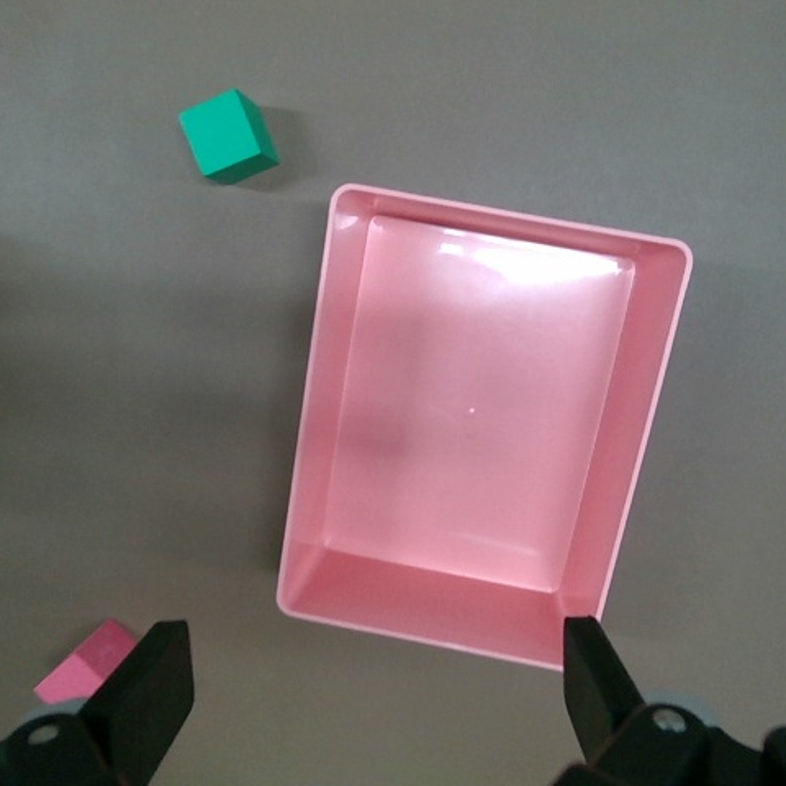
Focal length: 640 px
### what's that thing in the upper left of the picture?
a green cube

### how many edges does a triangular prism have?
a triangular prism has nine edges.

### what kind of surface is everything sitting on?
a plain grey surface

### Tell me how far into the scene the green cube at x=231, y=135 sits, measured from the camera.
Estimated at 46.7 centimeters.

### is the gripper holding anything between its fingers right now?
no, nothing

